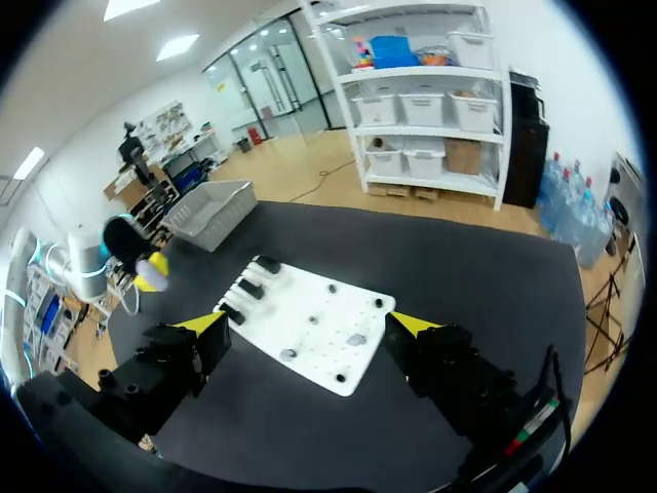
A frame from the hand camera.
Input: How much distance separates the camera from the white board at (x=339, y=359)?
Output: approx. 10.2 in
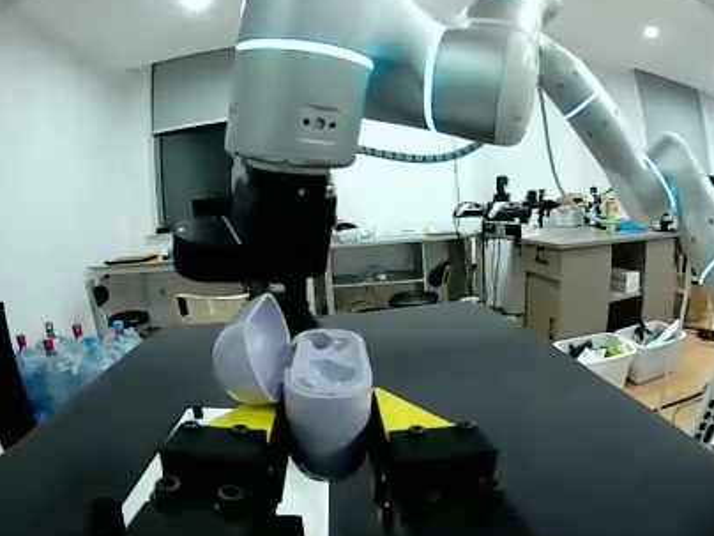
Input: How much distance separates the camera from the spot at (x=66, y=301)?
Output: approx. 75.6 in
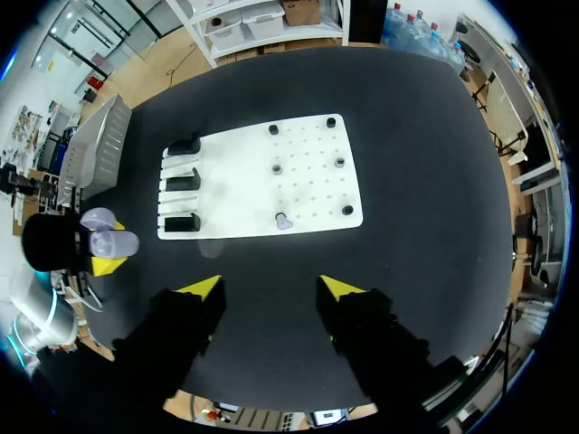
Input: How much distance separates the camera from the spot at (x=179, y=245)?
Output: approx. 10.3 in
